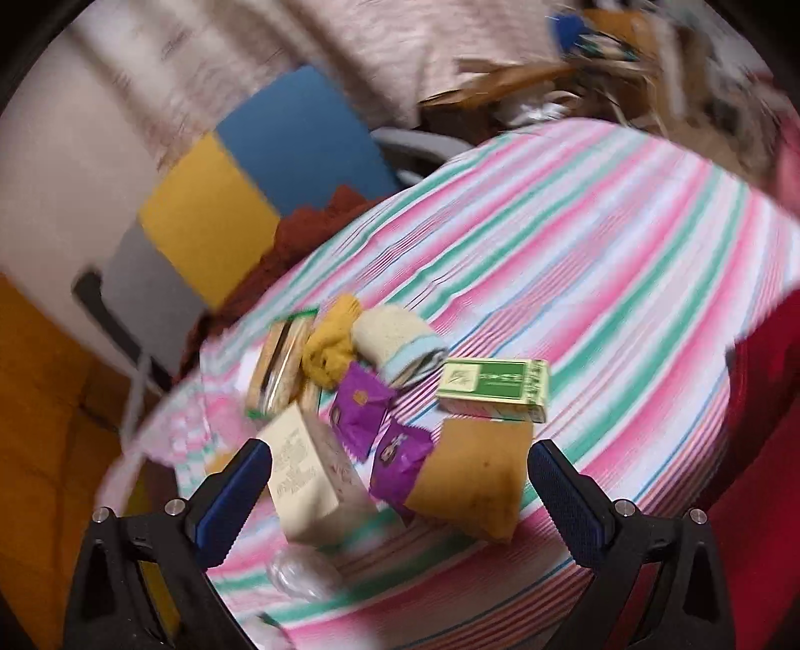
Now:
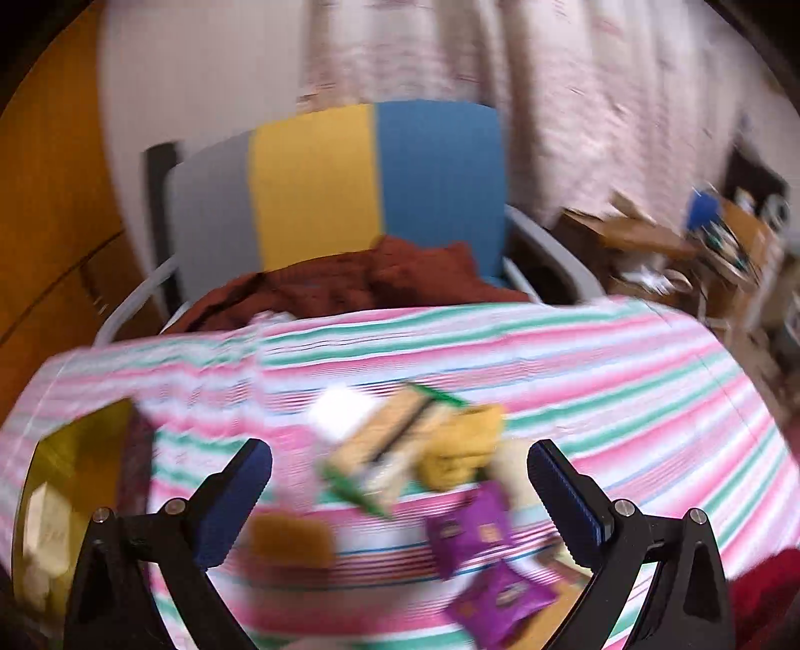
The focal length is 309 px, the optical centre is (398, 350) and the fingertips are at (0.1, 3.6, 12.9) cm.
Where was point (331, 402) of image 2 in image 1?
[244, 368]
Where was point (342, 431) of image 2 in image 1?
[248, 382]
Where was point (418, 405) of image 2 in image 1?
[283, 329]
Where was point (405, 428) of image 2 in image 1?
[278, 351]
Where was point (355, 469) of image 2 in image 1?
[257, 401]
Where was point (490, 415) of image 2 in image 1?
[341, 303]
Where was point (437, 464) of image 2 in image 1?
[313, 365]
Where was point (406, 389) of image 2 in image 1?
[275, 326]
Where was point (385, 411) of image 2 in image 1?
[264, 348]
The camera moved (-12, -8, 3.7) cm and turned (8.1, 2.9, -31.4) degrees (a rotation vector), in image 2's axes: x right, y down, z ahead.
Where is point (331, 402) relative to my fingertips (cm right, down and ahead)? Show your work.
In image 1: (244, 368)
Lens distortion: too large to triangulate
Depth ≈ 27.1 cm
Right of the camera ≈ -6.0 cm
Down from the camera ≈ 4.7 cm
Offset = (right, down, depth) − fingertips = (-6.0, 4.7, 27.1) − (0.1, 3.6, 12.9) = (-6.1, 1.1, 14.2) cm
Would closing now pinch that exact spot? no
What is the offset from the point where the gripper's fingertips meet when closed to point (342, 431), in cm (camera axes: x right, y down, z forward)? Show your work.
In image 1: (248, 382)
Lens distortion: too large to triangulate
Depth ≈ 24.8 cm
Right of the camera ≈ -4.7 cm
Down from the camera ≈ 6.8 cm
Offset = (right, down, depth) − fingertips = (-4.7, 6.8, 24.8) − (0.1, 3.6, 12.9) = (-4.8, 3.2, 11.9) cm
Would closing now pinch that exact spot? no
